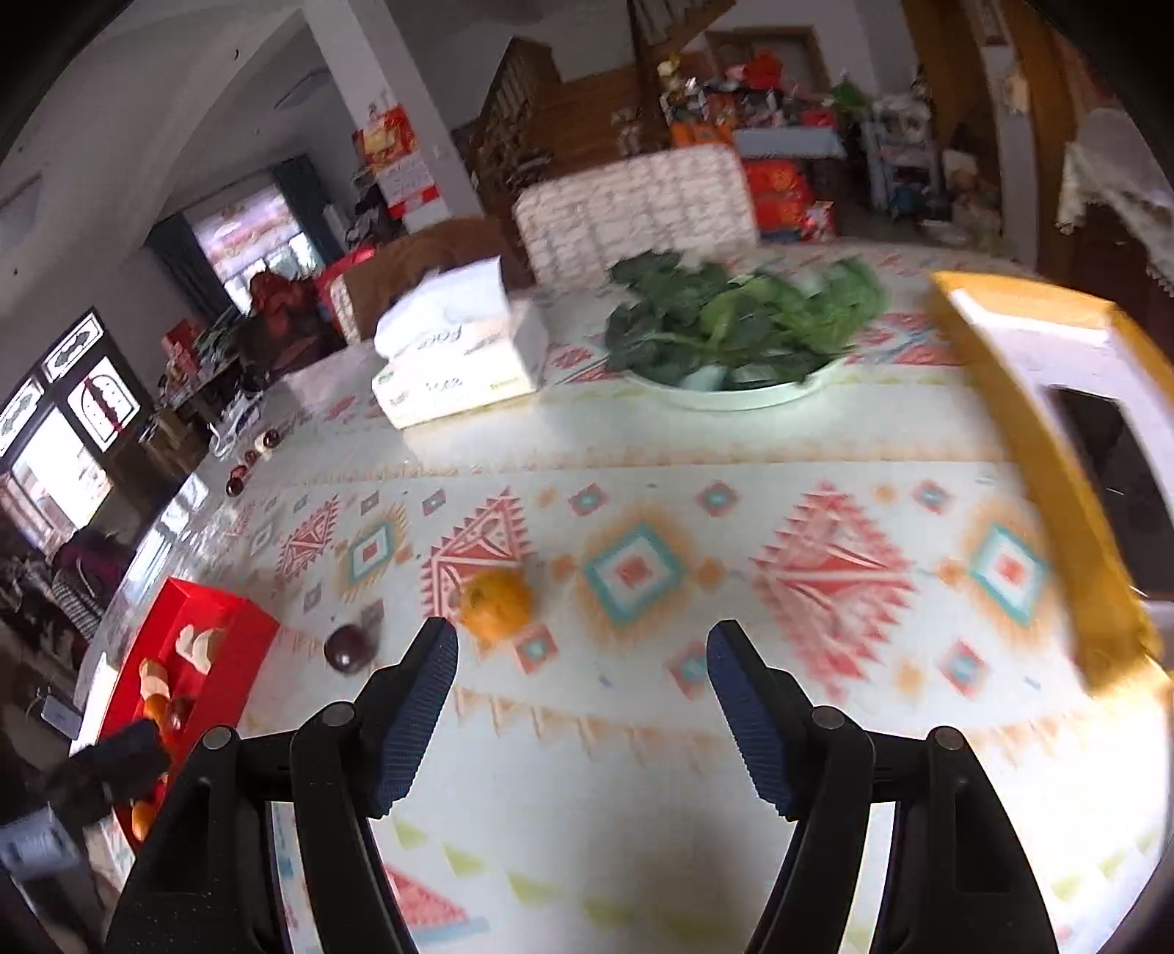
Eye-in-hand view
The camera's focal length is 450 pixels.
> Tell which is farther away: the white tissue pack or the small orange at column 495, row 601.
the white tissue pack
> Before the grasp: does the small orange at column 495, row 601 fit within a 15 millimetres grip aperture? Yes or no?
no
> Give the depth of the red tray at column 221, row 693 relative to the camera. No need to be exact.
about 207 millimetres
